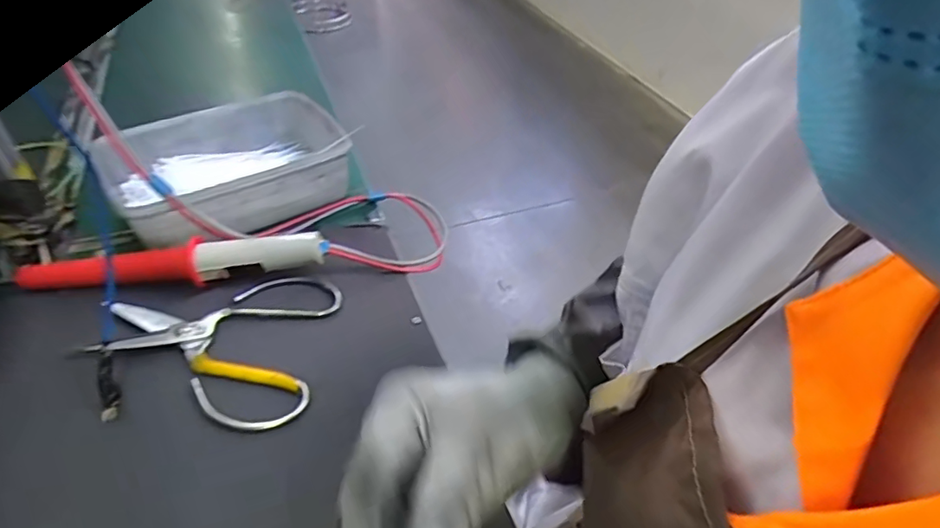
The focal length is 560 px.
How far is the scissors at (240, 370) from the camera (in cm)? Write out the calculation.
Opposite edges: (120, 319), (337, 286)
Actual size across the view ≈ 17.9 cm
Size in pixels = √((337 - 120)² + (319 - 286)²) = 219 px
Depth = focal length × actual size / size in pixels = 560 × 17.9 / 219 = 45.8 cm
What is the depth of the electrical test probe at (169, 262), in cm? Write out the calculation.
Opposite edges: (15, 272), (324, 256)
Actual size across the view ≈ 27.2 cm
Size in pixels = √((324 - 15)² + (272 - 256)²) = 309 px
Depth = focal length × actual size / size in pixels = 560 × 27.2 / 309 = 49.3 cm
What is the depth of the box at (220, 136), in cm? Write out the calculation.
Opposite edges: (110, 197), (351, 141)
Actual size across the view ≈ 25.9 cm
Size in pixels = √((351 - 110)² + (197 - 141)²) = 247 px
Depth = focal length × actual size / size in pixels = 560 × 25.9 / 247 = 58.7 cm
